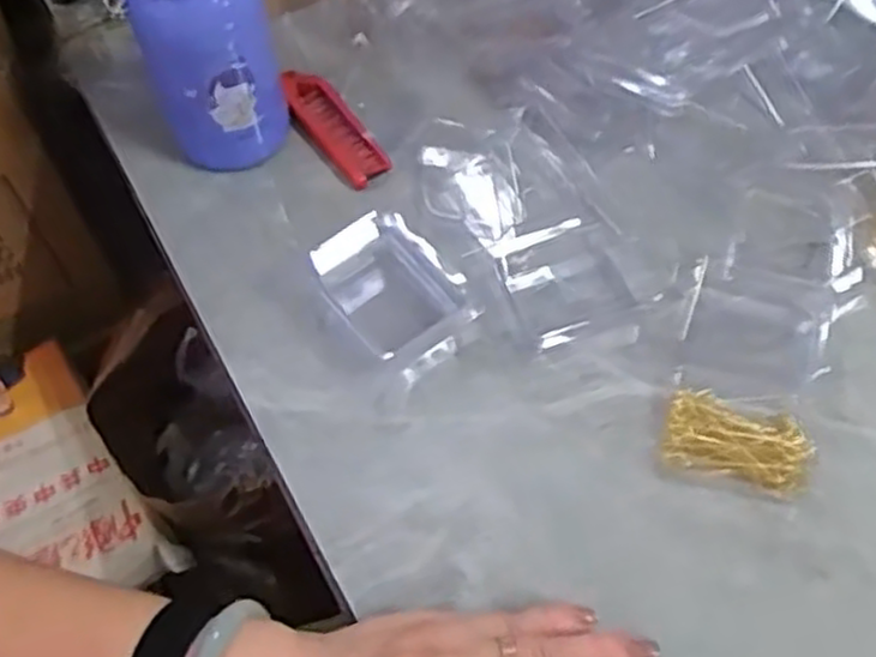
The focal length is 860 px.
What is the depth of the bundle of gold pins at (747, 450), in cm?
43.5
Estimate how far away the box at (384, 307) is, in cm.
48.2
